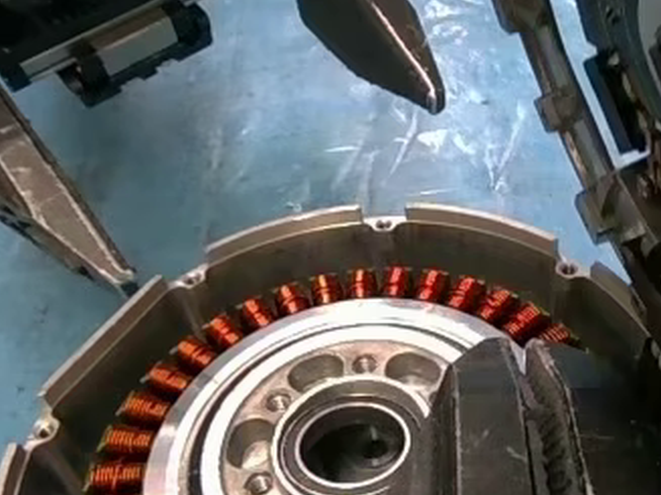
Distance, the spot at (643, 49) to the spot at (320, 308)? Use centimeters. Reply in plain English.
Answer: Straight-line distance, the spot at (643, 49) to the spot at (320, 308): 7 cm.
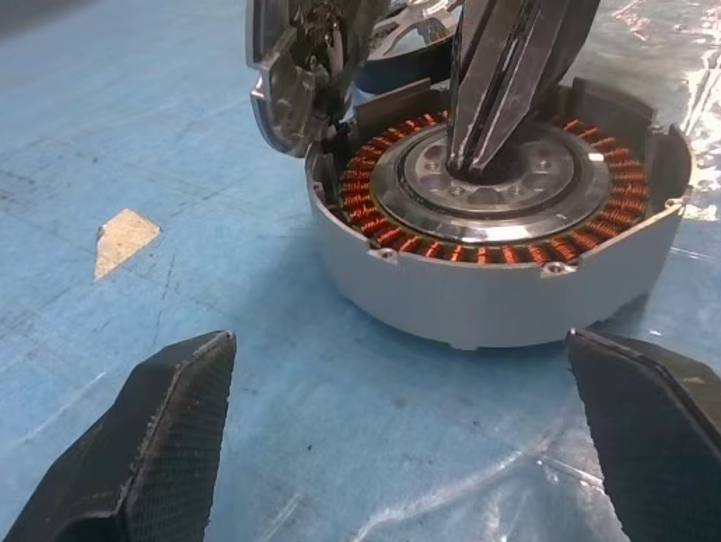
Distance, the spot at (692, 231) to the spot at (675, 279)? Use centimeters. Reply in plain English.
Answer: Straight-line distance, the spot at (692, 231) to the spot at (675, 279): 2 cm.
